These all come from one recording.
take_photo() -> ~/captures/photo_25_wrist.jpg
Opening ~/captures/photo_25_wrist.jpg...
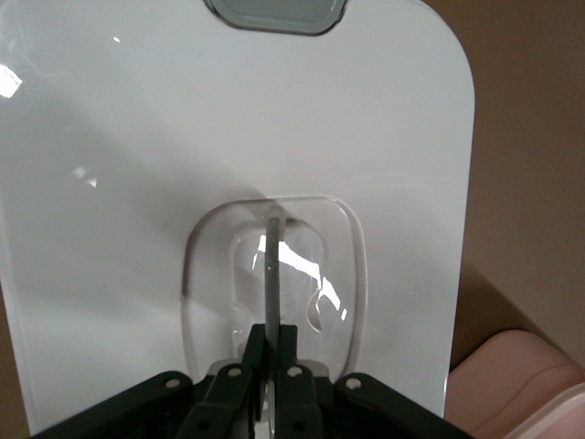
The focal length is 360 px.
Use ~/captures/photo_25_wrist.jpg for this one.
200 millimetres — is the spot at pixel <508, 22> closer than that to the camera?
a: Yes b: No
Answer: b: No
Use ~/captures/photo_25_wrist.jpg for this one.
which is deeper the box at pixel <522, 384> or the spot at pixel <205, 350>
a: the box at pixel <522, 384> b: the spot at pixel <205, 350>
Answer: a: the box at pixel <522, 384>
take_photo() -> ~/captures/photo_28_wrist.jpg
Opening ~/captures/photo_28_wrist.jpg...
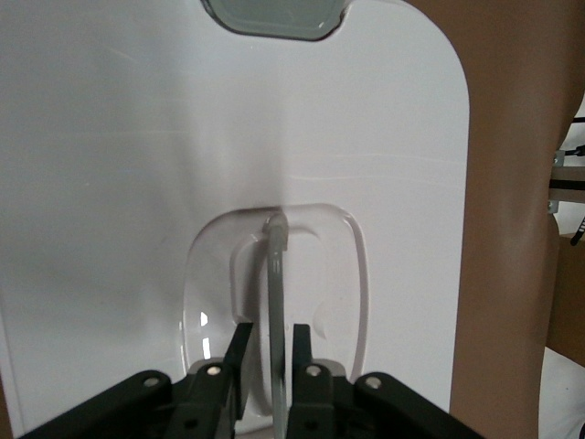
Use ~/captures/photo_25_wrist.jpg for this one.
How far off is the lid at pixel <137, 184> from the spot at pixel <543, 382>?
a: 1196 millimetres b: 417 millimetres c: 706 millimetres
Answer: b: 417 millimetres
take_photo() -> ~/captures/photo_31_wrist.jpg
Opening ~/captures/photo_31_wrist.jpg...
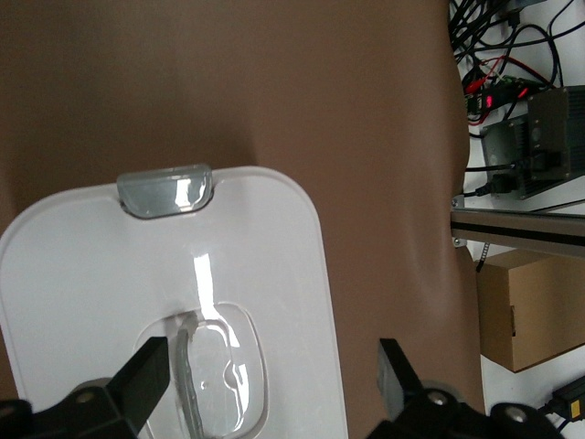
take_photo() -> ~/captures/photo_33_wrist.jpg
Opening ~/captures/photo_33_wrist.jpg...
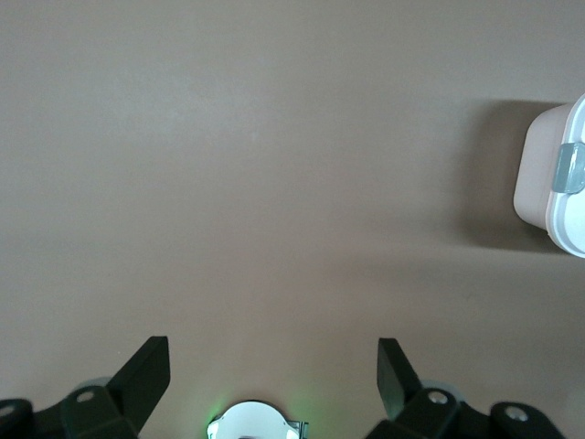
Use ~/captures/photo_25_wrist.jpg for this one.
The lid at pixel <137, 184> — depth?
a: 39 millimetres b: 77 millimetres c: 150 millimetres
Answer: c: 150 millimetres
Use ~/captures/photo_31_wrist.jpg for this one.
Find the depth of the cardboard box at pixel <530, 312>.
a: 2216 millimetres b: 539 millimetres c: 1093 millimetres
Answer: b: 539 millimetres
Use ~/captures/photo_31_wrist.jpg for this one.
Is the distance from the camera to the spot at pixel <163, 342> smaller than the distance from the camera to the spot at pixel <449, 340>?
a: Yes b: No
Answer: a: Yes
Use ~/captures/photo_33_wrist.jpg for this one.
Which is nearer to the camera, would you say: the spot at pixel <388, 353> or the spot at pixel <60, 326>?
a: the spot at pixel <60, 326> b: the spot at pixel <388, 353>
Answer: b: the spot at pixel <388, 353>
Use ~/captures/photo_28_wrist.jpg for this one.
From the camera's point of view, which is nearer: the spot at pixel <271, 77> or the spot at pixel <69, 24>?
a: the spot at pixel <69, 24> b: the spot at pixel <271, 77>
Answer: a: the spot at pixel <69, 24>
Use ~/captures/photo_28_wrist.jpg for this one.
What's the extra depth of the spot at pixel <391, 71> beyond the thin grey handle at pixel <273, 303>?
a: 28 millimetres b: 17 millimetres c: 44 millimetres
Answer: a: 28 millimetres
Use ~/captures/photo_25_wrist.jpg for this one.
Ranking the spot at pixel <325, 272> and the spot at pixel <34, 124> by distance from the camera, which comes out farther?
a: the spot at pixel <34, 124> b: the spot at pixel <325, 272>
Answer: b: the spot at pixel <325, 272>
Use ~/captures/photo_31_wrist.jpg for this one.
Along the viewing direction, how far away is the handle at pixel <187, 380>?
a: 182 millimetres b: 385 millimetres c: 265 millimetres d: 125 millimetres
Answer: c: 265 millimetres
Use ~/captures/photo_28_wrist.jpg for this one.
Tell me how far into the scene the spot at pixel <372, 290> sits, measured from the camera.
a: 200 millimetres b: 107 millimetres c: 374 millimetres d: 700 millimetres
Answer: a: 200 millimetres
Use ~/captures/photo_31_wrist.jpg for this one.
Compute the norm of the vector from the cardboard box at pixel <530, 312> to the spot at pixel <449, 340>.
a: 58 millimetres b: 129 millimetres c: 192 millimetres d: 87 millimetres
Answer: b: 129 millimetres
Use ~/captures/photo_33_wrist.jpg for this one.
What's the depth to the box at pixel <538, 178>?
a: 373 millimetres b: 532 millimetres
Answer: b: 532 millimetres
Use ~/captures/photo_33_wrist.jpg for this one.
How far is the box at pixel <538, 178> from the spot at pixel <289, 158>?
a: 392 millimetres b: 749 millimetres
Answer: a: 392 millimetres
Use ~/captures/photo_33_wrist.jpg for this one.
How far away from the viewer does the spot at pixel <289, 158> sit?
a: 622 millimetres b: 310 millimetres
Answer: a: 622 millimetres
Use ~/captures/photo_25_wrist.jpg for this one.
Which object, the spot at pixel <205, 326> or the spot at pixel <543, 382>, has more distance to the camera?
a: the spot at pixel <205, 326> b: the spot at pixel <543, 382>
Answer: b: the spot at pixel <543, 382>
